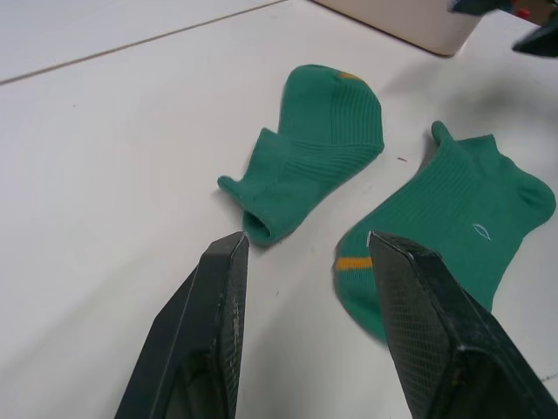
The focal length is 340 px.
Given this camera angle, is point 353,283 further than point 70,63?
No

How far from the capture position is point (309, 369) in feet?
0.481

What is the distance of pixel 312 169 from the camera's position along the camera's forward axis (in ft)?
0.684

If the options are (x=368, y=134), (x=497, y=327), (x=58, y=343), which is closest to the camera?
(x=497, y=327)

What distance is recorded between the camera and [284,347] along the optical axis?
0.496 ft

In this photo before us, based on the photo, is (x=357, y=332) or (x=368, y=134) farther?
(x=368, y=134)

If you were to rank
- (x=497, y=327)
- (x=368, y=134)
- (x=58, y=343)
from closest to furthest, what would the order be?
(x=497, y=327) < (x=58, y=343) < (x=368, y=134)

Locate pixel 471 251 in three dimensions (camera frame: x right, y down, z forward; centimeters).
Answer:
(11.3, 2.5, 19.8)

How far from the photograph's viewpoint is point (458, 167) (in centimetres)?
23.5

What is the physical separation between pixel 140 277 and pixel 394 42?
0.369 m

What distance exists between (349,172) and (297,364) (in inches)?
4.81

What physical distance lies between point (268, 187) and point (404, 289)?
0.126 meters

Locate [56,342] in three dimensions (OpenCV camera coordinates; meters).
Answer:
(-0.089, 0.054, 0.137)

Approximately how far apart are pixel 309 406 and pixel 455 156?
0.624 feet

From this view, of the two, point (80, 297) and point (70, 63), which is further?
point (70, 63)

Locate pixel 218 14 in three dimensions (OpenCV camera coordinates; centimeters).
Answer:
(-5.7, -18.7, 32.7)

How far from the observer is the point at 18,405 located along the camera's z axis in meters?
0.123

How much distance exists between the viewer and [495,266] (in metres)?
0.196

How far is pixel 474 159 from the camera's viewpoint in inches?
9.85

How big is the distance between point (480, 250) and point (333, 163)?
0.331ft

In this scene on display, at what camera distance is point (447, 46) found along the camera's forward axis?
37.1 cm

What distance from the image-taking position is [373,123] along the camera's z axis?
9.65 inches

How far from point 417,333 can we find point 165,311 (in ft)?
0.166
